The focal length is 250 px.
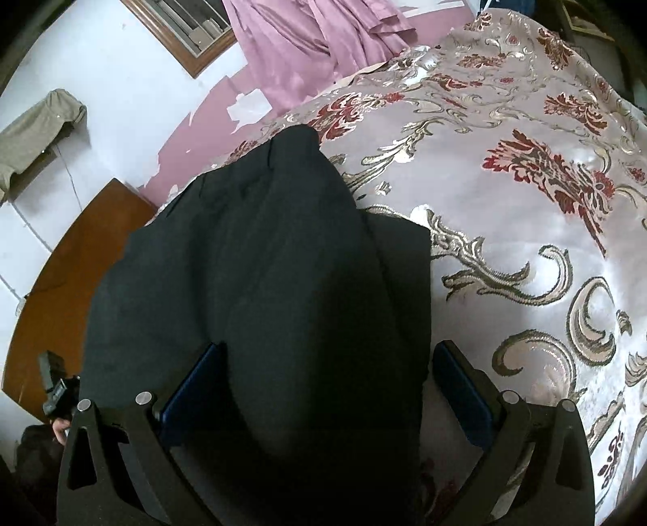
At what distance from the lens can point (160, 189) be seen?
1.24 m

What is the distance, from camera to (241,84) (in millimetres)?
811

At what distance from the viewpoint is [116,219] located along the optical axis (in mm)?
1039

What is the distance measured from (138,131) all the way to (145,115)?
11.8cm

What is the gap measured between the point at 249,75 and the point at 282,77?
0.17 metres

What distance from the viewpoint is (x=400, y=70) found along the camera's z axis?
0.49 metres

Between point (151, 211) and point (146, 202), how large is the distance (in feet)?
0.25

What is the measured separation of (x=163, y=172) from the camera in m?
1.15

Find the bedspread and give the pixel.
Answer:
(526, 202)

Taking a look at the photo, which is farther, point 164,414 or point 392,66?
point 392,66

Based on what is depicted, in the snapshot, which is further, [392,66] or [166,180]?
[166,180]

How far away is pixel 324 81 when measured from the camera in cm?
76.4

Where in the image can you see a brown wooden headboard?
(61, 283)

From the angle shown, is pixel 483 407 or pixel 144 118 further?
pixel 144 118

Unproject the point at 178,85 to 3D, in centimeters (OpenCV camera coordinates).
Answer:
(-70.1, -90.5, 77.3)

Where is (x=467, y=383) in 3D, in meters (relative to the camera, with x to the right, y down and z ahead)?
(0.049, 0.038, 0.068)

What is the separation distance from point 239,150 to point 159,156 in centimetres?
80.7

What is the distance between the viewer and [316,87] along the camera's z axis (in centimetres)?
78.9

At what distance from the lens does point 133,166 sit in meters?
1.09
